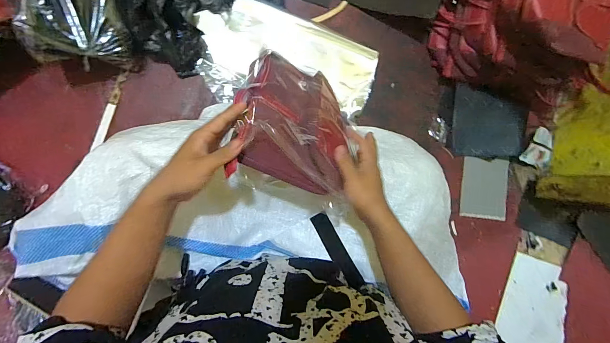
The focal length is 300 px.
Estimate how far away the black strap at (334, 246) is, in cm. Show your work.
Edges: (316, 214), (358, 288)
Actual size ~ 15.4 cm
Size in pixels = sqrt((358 - 316)**2 + (288 - 214)**2) = 85 px
Distance = focal length * actual size / size in pixels = 300 * 15.4 / 85 = 54.4 cm
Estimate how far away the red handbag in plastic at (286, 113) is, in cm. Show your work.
Edges: (278, 53), (278, 180)
Actual size ~ 21.3 cm
Size in pixels = 180 - 53 = 127 px
Distance = focal length * actual size / size in pixels = 300 * 21.3 / 127 = 50.3 cm
